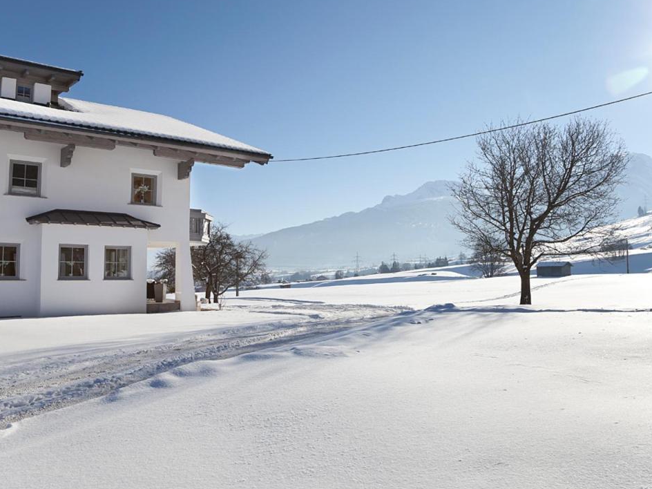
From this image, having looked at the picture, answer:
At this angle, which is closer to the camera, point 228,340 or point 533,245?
point 228,340

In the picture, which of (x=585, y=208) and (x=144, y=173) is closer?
(x=144, y=173)

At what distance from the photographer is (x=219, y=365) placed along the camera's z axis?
19.9 feet

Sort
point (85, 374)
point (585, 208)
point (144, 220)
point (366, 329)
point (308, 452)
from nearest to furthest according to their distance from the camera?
1. point (308, 452)
2. point (85, 374)
3. point (366, 329)
4. point (144, 220)
5. point (585, 208)

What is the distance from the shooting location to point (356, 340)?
787 cm

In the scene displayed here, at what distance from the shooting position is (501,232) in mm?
22107

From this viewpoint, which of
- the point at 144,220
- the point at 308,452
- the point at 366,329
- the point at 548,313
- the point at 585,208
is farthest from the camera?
the point at 585,208

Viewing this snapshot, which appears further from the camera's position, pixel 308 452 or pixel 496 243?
pixel 496 243

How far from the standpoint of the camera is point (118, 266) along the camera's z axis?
16.5 m

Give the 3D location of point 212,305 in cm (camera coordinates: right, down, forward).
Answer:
(-520, 280, 2309)

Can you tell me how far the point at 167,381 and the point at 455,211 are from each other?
20926 millimetres

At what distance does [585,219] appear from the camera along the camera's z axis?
21046 millimetres

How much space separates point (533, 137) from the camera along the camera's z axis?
21791mm

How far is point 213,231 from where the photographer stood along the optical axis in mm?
42189

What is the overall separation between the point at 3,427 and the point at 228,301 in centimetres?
2839

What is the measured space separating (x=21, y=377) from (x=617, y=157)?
21.7 metres

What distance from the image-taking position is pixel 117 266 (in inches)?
647

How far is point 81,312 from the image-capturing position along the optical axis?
1554 cm

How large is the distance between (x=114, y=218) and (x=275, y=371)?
12.5m

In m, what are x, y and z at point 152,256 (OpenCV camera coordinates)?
(-15.98, 1.12, 46.32)

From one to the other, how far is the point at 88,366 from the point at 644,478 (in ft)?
21.6

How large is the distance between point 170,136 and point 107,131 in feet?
6.61

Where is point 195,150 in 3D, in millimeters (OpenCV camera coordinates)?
(-4500, -3234, 17305)
